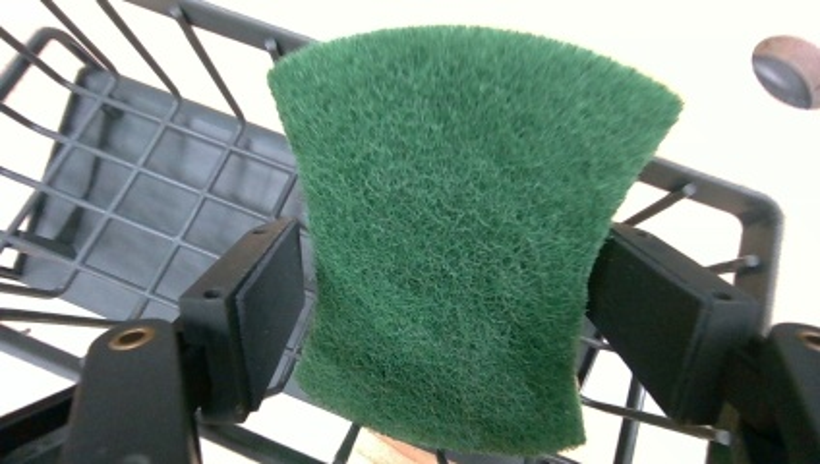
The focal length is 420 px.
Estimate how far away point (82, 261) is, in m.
0.14
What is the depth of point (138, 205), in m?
0.16
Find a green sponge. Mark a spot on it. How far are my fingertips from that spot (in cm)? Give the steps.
Where the fingertips would meet: pixel (442, 256), depth: about 11.2 cm
Green sponge: pixel (476, 134), depth: about 7.8 cm
Forward = object depth - fingertip depth = 7.8 - 11.2 = -3.4 cm
Right of the fingertips: about 0.4 cm
Down from the fingertips: about -2.5 cm
Straight-line distance = sqrt(forward^2 + right^2 + down^2) = sqrt((-3.4)^2 + 0.4^2 + (-2.5)^2) = 4.2 cm
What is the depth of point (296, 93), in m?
0.08
